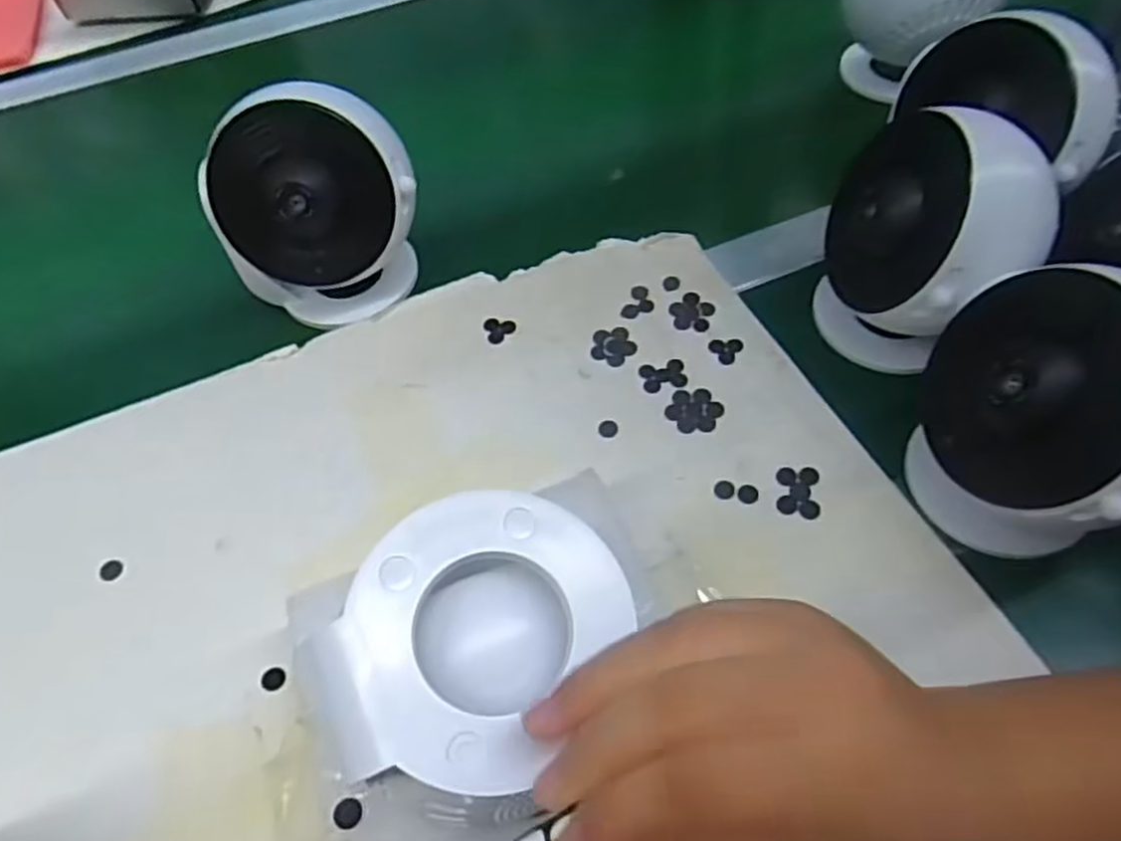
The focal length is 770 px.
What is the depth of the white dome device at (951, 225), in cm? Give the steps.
Edge pixels: (817, 330), (1032, 137)
Real size ≈ 14.6 cm
Size in pixels = √((1032 - 817)² + (330 - 137)²) = 289 px
Distance = focal length × real size / size in pixels = 770 × 14.6 / 289 = 38.9 cm
